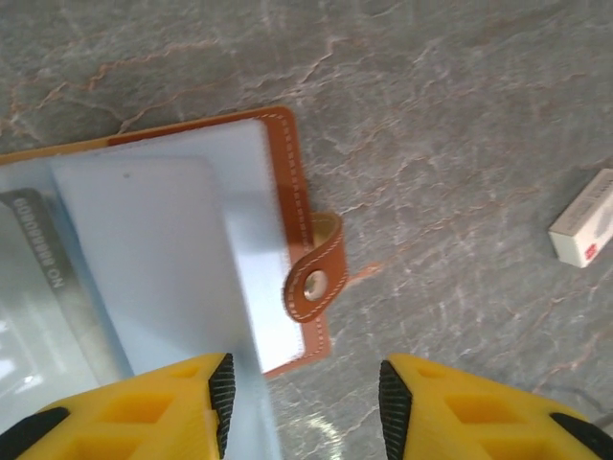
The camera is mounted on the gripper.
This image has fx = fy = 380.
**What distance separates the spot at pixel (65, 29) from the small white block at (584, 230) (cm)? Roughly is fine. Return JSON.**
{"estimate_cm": 26}

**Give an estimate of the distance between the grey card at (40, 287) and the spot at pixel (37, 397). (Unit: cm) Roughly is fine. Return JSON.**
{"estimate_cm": 4}

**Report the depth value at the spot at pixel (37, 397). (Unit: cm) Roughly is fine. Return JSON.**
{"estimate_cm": 12}

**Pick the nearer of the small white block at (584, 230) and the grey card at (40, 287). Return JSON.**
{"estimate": "grey card"}

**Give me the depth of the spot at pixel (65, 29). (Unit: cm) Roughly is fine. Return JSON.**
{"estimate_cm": 10}

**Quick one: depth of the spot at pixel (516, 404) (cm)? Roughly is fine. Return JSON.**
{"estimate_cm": 6}

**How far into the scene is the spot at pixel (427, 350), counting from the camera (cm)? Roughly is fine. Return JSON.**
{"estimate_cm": 21}

